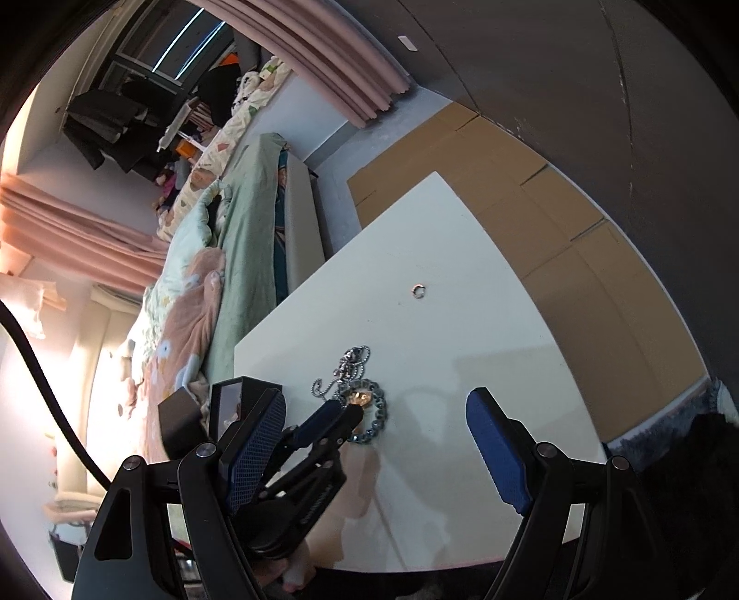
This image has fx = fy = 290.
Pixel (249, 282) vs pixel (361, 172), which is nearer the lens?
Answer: pixel (249, 282)
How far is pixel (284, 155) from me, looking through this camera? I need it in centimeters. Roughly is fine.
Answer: 126 cm
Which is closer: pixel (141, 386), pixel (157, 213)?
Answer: pixel (141, 386)
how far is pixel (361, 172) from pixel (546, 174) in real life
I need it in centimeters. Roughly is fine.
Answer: 87 cm
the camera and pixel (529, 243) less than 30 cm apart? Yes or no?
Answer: no
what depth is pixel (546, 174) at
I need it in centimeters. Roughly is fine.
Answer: 64 cm
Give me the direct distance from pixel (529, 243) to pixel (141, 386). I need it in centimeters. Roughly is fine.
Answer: 172 cm
